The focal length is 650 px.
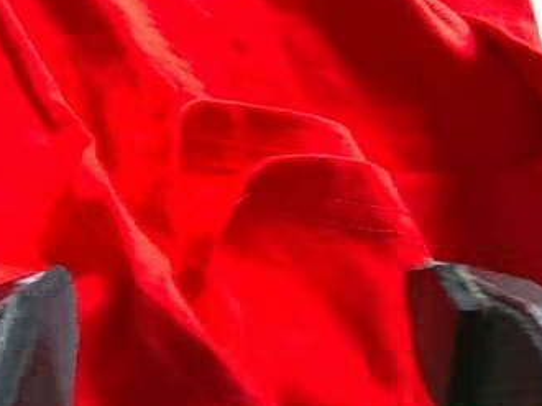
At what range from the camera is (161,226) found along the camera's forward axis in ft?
0.485

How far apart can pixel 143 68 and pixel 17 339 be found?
3.89 inches

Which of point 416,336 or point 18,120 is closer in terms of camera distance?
point 416,336

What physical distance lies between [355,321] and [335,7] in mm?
88

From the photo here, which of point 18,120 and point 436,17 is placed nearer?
point 18,120

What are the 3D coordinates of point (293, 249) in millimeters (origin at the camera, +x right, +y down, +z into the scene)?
(5, 11, 156)

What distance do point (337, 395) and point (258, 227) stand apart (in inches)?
1.69

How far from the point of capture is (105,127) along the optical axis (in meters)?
0.153

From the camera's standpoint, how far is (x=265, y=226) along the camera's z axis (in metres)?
0.156

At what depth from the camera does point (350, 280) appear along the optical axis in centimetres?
15.7

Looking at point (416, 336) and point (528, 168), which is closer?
point (416, 336)

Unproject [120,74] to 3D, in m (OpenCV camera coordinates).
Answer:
(-0.037, -0.031, 0.155)

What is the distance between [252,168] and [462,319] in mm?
77

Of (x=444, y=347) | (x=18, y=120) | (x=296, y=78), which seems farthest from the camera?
(x=296, y=78)

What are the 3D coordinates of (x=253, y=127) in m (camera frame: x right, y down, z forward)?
(-0.005, -0.019, 0.160)

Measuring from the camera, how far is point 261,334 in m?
0.147

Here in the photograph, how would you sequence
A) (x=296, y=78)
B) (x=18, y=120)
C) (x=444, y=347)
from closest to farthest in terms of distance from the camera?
1. (x=444, y=347)
2. (x=18, y=120)
3. (x=296, y=78)

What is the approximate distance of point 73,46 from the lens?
0.156 meters

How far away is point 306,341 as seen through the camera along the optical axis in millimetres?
152

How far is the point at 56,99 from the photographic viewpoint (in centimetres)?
14.6

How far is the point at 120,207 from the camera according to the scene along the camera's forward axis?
13.3cm

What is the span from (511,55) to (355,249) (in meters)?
0.073
